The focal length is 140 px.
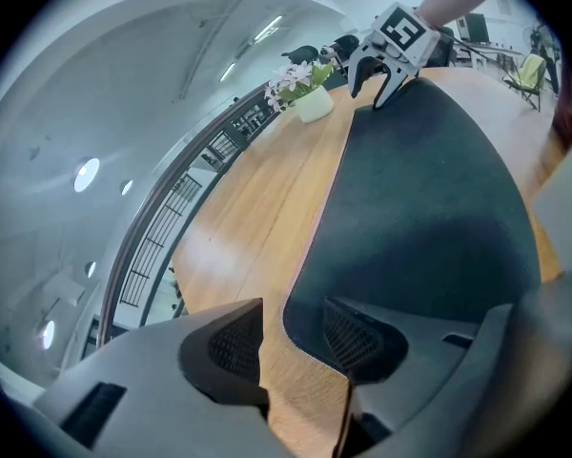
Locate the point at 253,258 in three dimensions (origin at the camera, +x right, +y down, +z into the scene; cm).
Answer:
(-4.6, 4.1, 19.8)

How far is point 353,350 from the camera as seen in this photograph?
0.191 feet

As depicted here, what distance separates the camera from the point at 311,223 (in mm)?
168

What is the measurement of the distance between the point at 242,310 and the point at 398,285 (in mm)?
107

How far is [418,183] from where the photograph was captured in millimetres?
109

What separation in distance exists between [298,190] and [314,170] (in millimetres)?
45

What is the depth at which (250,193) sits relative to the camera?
319 mm

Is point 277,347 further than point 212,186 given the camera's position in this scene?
No

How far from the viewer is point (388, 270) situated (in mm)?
95

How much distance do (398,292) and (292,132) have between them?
19.18 inches

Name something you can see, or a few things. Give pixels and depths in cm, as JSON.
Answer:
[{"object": "vase", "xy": [311, 99], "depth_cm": 32.3}]

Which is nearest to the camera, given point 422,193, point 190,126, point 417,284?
point 417,284

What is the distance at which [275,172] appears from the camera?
1.000 feet

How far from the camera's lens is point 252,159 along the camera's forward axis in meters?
0.48

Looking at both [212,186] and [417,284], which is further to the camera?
[212,186]

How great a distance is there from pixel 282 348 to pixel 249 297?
7.4 centimetres

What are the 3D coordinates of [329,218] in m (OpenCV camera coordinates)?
(0.048, -0.011, 0.155)

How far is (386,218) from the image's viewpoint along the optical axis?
11.6cm
